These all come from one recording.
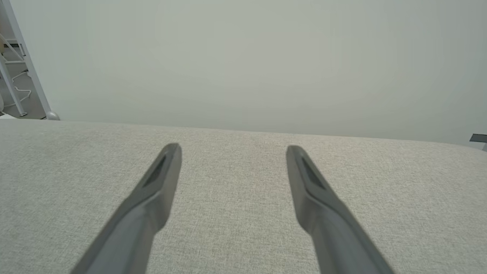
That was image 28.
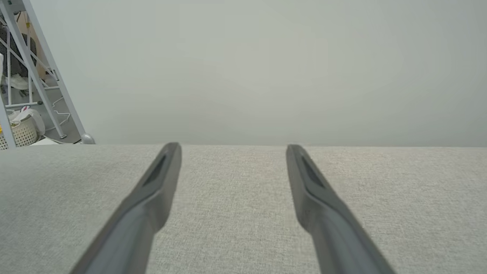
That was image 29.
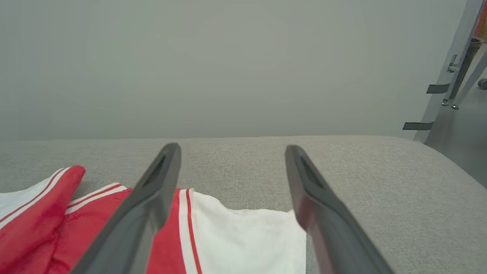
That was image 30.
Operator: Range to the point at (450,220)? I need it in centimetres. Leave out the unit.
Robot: 29.0
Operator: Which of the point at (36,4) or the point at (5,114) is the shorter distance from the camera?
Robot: point at (36,4)
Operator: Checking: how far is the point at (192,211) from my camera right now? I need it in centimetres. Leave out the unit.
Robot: 26.5
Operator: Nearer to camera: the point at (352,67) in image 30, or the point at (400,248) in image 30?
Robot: point at (400,248) in image 30
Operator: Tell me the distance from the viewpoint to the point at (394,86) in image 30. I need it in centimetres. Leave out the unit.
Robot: 52.9
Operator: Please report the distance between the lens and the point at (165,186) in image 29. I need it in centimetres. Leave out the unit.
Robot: 8.6
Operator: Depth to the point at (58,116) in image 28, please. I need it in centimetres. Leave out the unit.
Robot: 73.9
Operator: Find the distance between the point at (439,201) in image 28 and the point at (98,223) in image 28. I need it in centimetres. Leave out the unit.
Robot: 37.0
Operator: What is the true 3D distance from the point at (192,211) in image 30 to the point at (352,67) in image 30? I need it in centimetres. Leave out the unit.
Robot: 40.9
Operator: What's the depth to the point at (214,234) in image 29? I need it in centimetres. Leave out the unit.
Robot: 24.7
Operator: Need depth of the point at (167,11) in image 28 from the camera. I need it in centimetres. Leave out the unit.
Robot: 52.8
